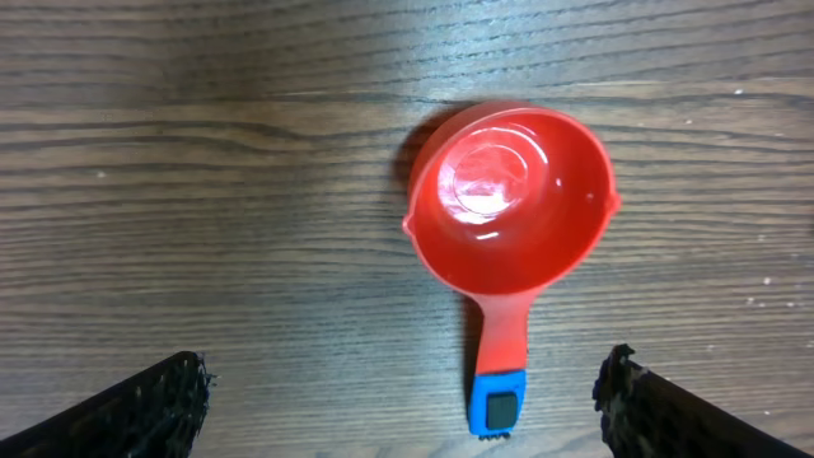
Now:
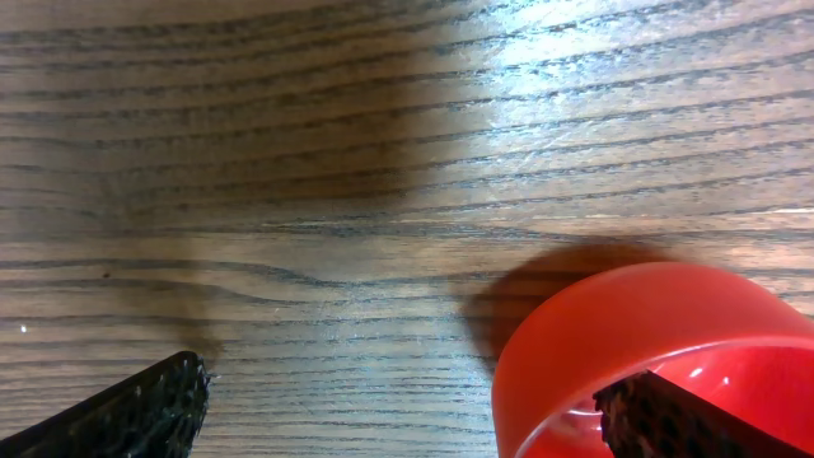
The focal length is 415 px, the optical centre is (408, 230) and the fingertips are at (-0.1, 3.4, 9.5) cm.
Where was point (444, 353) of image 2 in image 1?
[380, 189]
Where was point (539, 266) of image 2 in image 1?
[435, 123]
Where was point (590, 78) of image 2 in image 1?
out of view
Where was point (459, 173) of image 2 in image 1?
[382, 59]
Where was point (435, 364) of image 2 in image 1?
[375, 198]
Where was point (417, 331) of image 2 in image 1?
[362, 172]
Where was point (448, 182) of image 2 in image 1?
[375, 65]
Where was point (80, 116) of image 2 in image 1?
[153, 21]
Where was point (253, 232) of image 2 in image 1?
[256, 100]
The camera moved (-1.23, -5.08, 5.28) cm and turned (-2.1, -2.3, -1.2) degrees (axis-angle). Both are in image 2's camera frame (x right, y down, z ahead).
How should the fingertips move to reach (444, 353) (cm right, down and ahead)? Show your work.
Match in image 1: (380, 189)
Lens distortion: small
Without the rotation = (380, 189) rotated by (2.1, 2.3, 1.2) degrees = (398, 173)
Shift in y = 173 - 353 = -180 px
Pixels from centre = 173 - 230 = -57 px
Depth = (focal length · move down - pixels from centre · move ahead) / shift = (415 · (-5.08) - (-57) · 5.28) / (-180) = (-2108.2 - (-300.96)) / (-180) = -1807.24 / (-180) = 10.0 cm
Right of the camera = (x - centre x) · depth / focal length = (444 - 408) · 10.0 / 415 = 0.9 cm
Down from the camera = (y - centre y) · depth / focal length = (353 - 230) · 10.0 / 415 = 3.0 cm
From the fingertips = (right, down, depth) - fingertips = (0.9, 3.0, 10.0) - (-0.1, 3.4, 9.5) = (1.0, -0.4, 0.5) cm
Would the fingertips close on that exact spot? maybe
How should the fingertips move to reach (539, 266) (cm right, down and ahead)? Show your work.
Match in image 1: (435, 123)
Lens distortion: small
Without the rotation = (435, 123) rotated by (2.1, 2.3, 1.2) degrees = (455, 107)
Shift in y = 107 - 266 = -159 px
Pixels from centre = 107 - 230 = -123 px
Depth = (focal length · move down - pixels from centre · move ahead) / shift = (415 · (-5.08) - (-123) · 5.28) / (-159) = (-2108.2 - (-649.44)) / (-159) = -1458.76 / (-159) = 9.2 cm
Right of the camera = (x - centre x) · depth / focal length = (539 - 408) · 9.2 / 415 = 2.9 cm
Down from the camera = (y - centre y) · depth / focal length = (266 - 230) · 9.2 / 415 = 0.8 cm
From the fingertips = (right, down, depth) - fingertips = (2.9, 0.8, 9.2) - (-0.1, 3.4, 9.5) = (3.0, -2.6, -0.3) cm
Would the fingertips close on that exact spot? no
